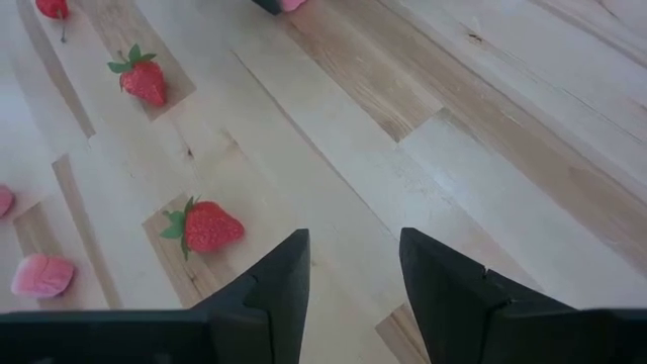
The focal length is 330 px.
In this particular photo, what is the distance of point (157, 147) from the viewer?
25.8cm

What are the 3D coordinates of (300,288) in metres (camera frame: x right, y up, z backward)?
(-0.006, -0.026, -0.083)

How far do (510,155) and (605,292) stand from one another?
9.0 cm

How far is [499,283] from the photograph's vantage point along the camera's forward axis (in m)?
0.067

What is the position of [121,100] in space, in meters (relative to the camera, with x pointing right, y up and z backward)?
(-0.177, 0.073, -0.282)

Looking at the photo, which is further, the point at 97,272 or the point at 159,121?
the point at 159,121

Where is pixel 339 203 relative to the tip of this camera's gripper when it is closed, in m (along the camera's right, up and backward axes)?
(-0.002, 0.006, -0.108)

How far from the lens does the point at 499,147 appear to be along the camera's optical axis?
0.213 metres

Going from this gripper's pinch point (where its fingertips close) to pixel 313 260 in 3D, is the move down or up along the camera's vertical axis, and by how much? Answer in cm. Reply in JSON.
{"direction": "down", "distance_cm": 2.9}

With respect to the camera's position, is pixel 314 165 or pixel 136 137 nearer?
pixel 314 165

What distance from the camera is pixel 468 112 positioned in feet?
0.737

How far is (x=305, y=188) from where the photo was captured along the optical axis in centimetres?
22.5

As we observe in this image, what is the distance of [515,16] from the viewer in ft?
0.808

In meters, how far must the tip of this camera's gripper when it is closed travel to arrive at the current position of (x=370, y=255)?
0.098

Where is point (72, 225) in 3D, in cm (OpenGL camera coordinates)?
(-19.2, -3.1, -24.6)

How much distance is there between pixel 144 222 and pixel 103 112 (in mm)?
116

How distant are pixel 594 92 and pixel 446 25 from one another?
112 mm

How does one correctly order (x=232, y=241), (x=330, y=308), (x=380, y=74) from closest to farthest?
1. (x=330, y=308)
2. (x=232, y=241)
3. (x=380, y=74)

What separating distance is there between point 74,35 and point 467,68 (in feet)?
1.208

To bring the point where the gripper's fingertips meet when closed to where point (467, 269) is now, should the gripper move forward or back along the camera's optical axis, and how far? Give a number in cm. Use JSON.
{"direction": "back", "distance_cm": 3.5}

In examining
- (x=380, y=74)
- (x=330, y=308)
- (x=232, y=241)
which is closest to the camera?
(x=330, y=308)

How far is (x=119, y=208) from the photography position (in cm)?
24.4

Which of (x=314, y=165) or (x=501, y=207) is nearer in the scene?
(x=501, y=207)

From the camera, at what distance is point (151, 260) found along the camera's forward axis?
22.5 cm

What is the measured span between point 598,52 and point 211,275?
304 mm

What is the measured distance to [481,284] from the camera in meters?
0.067

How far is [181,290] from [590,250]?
0.248 meters
